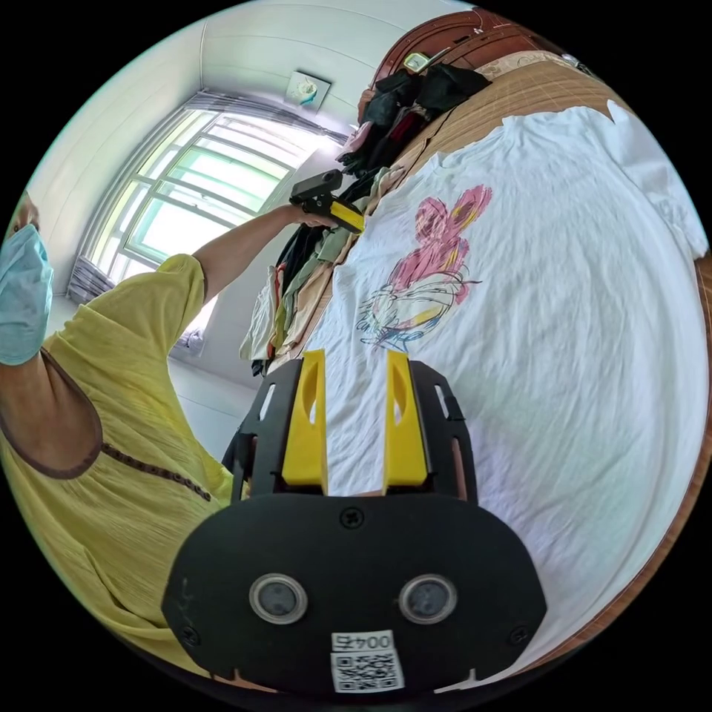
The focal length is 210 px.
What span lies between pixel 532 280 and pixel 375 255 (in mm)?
321

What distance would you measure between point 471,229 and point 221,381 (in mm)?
2373

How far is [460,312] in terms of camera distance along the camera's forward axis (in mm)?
162

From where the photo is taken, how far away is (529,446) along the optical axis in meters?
0.081

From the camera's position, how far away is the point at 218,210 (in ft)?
4.789

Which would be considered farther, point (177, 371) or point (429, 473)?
point (177, 371)

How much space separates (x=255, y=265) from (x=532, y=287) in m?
2.157

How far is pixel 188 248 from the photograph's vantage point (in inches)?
57.59

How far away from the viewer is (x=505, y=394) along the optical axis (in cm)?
10.6

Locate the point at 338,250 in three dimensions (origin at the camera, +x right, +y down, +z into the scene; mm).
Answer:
(-66, -365, 620)

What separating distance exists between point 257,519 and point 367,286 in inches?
13.94

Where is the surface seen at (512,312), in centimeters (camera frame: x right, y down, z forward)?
(10.8, -3.5, 12.0)

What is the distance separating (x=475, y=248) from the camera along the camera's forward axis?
16.9 cm

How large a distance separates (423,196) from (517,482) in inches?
17.26

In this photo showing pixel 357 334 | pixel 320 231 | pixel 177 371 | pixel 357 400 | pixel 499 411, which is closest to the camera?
pixel 499 411

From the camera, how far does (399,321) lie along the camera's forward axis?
9.17 inches

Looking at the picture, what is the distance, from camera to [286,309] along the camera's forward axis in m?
0.747

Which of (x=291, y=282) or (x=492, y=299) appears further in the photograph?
(x=291, y=282)

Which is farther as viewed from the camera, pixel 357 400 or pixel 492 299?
pixel 357 400

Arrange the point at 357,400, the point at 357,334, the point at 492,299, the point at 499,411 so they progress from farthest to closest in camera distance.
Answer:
1. the point at 357,334
2. the point at 357,400
3. the point at 492,299
4. the point at 499,411

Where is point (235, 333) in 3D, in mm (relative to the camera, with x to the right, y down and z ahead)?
(-1231, -287, 1848)

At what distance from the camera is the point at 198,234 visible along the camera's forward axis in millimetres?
1463

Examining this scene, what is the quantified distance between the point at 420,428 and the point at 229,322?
86.59 inches
